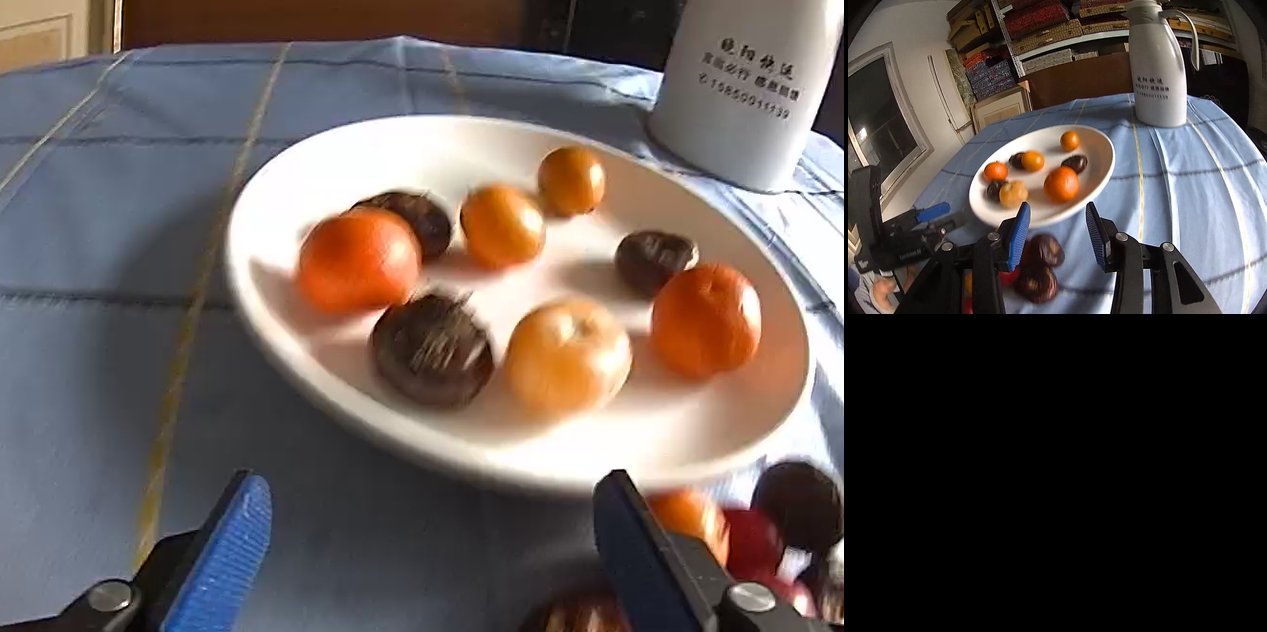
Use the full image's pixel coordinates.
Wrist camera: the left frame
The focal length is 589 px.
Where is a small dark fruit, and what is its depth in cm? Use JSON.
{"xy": [654, 260], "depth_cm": 25.7}
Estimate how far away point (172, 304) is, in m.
0.233
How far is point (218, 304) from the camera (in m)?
0.237
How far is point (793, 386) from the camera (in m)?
0.196
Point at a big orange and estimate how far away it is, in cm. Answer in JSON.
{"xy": [355, 260], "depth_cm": 19.7}
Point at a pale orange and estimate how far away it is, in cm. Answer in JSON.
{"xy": [569, 354], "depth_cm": 18.4}
